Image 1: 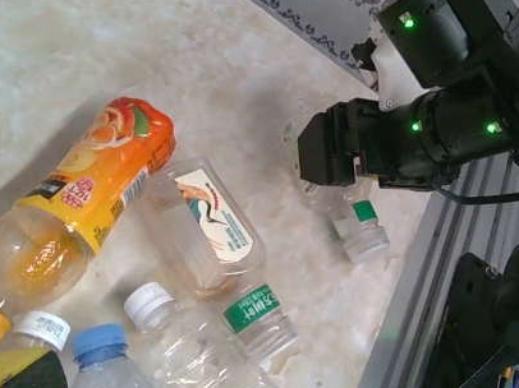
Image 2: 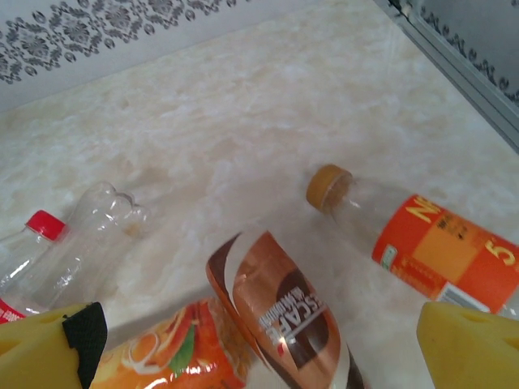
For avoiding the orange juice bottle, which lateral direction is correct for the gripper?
left
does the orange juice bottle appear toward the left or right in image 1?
left
